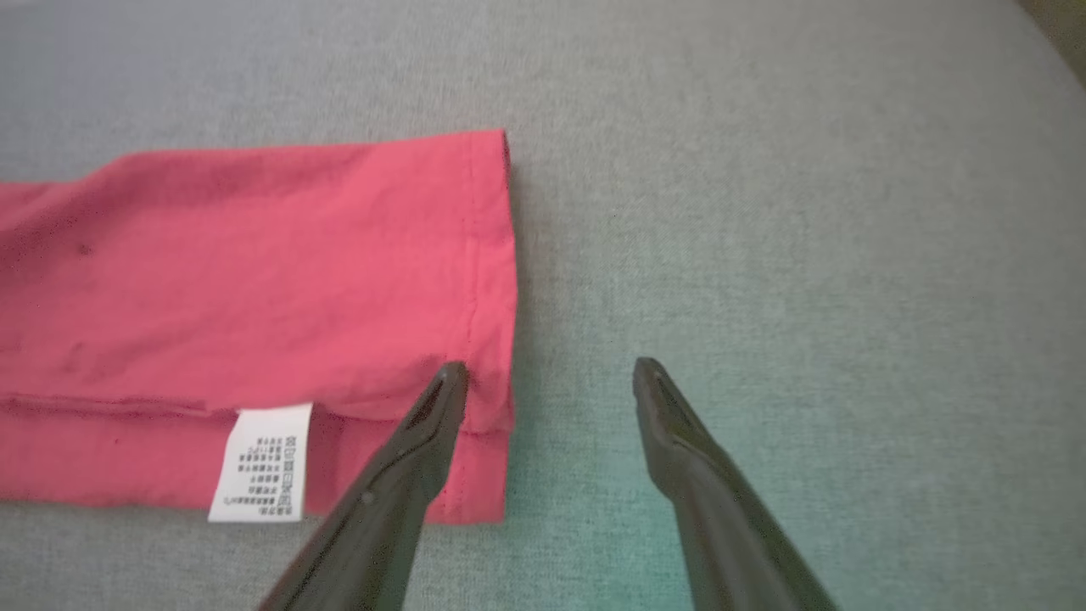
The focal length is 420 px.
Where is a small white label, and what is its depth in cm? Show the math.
Pixel: (261, 478)
Edges: (255, 522), (264, 409)
Size in pixels = sqrt((264 - 255)^2 + (522 - 409)^2) = 113 px
True size ≈ 3.0 cm
Distance from the camera = focal length * true size / size in pixels = 420 * 3.0 / 113 = 11.2 cm
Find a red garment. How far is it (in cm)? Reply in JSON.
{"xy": [265, 277], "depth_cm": 13.7}
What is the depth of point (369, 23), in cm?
21.4
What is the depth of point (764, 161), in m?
0.173
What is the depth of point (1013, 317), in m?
0.148
